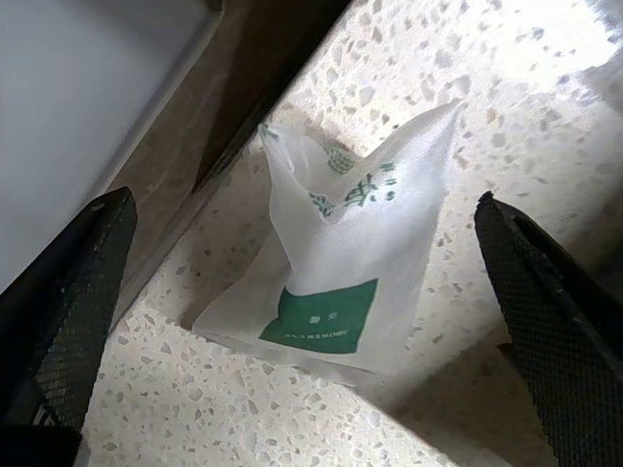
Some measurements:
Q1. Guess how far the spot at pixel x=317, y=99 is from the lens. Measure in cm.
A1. Estimated at 14.7 cm.

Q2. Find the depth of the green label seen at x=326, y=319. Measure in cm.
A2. Around 12.6 cm.

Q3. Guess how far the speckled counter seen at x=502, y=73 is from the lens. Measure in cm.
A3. The camera is 15.0 cm from the speckled counter seen at x=502, y=73.

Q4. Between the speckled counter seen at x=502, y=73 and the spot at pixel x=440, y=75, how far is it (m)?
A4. Somewhere around 0.019 m.

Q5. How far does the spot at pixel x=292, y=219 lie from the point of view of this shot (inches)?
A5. Maybe 4.5 in.

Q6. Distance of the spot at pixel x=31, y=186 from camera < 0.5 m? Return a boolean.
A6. true

